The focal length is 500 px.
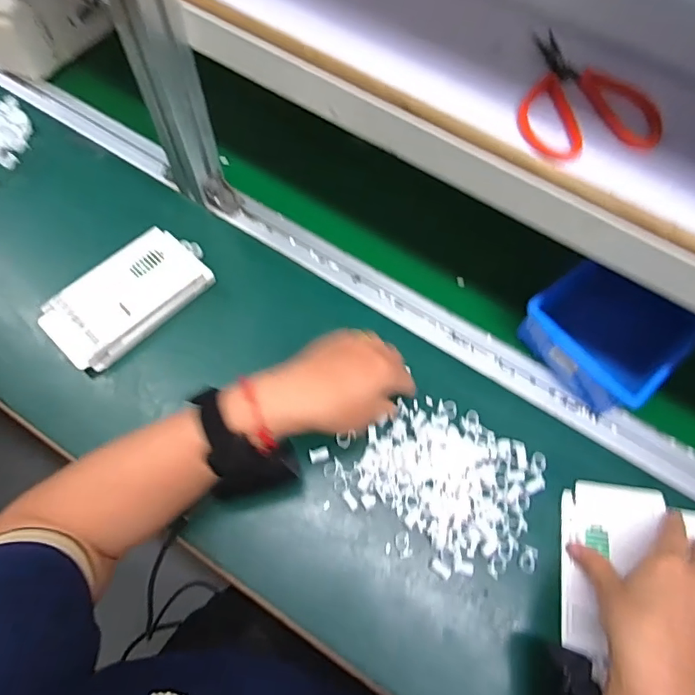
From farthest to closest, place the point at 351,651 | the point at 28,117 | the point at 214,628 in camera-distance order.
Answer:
the point at 28,117 → the point at 214,628 → the point at 351,651

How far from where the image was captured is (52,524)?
34.0 cm

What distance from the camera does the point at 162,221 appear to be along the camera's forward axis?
0.592 m

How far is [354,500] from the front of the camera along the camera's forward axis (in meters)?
0.452

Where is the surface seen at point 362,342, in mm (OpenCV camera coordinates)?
(12, -4, 411)

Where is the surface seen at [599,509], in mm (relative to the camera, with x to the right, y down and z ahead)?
(233, 150, 460)

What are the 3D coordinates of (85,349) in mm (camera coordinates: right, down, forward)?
(-254, 2, 483)

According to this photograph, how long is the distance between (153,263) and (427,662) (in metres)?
0.451

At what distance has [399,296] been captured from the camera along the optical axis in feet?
1.835

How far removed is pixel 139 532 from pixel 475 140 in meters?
0.376

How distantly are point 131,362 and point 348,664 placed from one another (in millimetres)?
348

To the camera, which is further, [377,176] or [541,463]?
[377,176]

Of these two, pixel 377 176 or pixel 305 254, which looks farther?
pixel 377 176

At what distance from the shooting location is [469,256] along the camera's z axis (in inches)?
24.92

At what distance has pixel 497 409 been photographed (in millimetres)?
519

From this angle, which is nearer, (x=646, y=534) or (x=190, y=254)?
(x=646, y=534)

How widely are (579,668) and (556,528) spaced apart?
0.377 ft

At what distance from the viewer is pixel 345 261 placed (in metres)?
0.576

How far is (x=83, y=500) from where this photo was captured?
1.149 ft

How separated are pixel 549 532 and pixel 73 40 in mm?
814

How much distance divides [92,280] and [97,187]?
16.4 cm

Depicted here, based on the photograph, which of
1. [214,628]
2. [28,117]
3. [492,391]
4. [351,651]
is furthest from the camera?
[28,117]

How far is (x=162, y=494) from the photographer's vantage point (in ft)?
1.208
